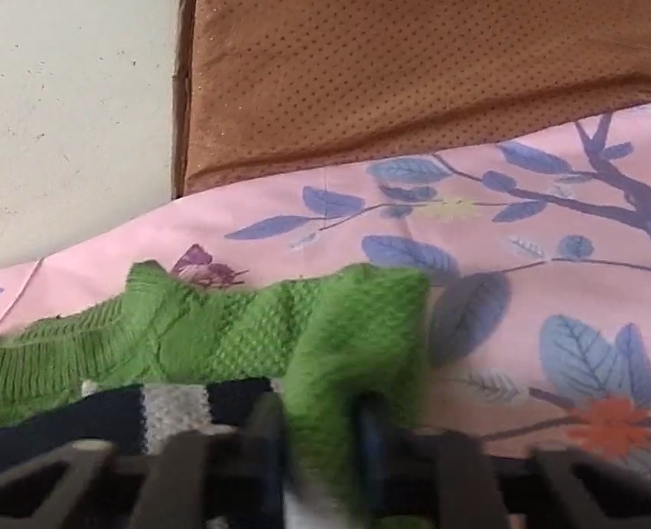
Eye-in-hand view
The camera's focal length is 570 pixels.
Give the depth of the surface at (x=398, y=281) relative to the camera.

16.4 cm

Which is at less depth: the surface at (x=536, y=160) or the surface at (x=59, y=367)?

the surface at (x=59, y=367)

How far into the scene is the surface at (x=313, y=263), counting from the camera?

25.5 cm

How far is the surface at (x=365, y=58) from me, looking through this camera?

31.8 cm

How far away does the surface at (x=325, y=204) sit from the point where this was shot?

31.1 cm

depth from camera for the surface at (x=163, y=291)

22.4 cm

